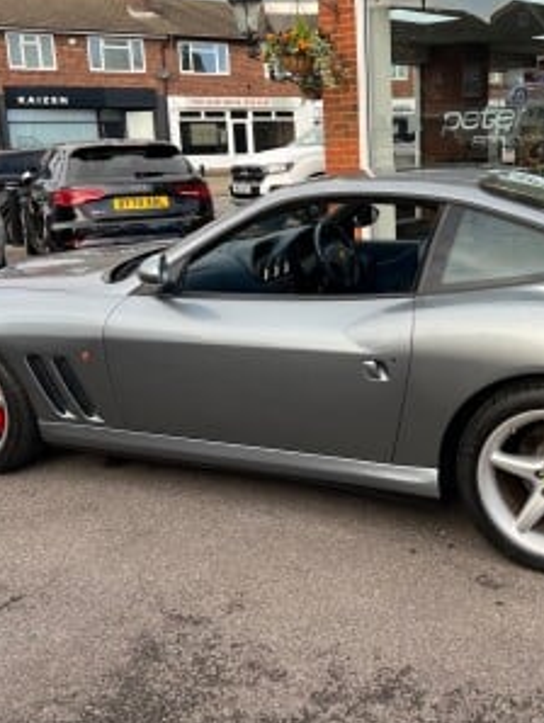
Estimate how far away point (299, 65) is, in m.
8.344
